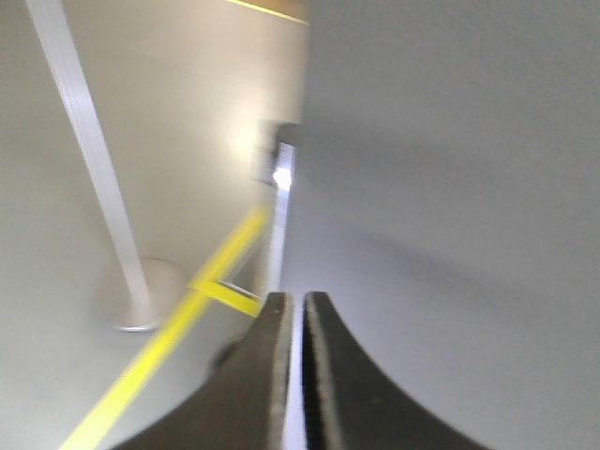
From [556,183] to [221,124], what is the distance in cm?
231.2

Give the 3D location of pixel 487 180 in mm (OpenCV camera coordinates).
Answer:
(99, -15, 244)

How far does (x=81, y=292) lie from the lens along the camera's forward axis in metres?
1.535

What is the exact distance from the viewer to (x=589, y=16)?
0.190m

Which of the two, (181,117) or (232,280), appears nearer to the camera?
(232,280)

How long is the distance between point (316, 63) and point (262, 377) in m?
0.185

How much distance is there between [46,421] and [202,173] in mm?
1152

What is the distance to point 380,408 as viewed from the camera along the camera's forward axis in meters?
0.069

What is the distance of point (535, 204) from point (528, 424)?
180 millimetres

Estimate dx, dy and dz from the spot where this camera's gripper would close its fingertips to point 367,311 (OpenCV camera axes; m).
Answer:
(0.048, 0.042, 0.203)

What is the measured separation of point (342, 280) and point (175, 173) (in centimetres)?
187.2

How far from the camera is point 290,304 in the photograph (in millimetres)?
112

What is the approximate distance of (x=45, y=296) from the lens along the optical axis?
4.961ft

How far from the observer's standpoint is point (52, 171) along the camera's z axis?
2.010 metres

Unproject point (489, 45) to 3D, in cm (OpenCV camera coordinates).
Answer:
(8.7, -7.4, 21.3)

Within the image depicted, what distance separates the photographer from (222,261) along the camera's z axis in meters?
1.702

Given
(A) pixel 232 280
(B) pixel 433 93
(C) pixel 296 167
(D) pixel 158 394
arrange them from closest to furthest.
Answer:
(B) pixel 433 93
(C) pixel 296 167
(D) pixel 158 394
(A) pixel 232 280

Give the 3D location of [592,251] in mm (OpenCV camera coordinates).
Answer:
(156, 23, 249)

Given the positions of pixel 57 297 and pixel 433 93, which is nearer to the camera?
pixel 433 93

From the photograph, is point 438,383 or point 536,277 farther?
point 438,383

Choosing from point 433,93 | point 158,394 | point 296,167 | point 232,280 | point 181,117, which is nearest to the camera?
point 433,93

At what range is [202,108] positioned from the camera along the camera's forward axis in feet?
8.380

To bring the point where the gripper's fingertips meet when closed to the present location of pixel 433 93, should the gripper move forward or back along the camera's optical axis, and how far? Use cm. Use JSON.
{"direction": "forward", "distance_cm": 11.0}

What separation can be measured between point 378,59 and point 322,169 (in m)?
0.080

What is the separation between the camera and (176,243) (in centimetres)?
175.2

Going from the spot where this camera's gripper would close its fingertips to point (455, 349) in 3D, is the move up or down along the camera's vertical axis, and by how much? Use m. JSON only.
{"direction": "down", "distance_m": 0.064}

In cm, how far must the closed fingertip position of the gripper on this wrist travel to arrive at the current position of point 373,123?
15.5
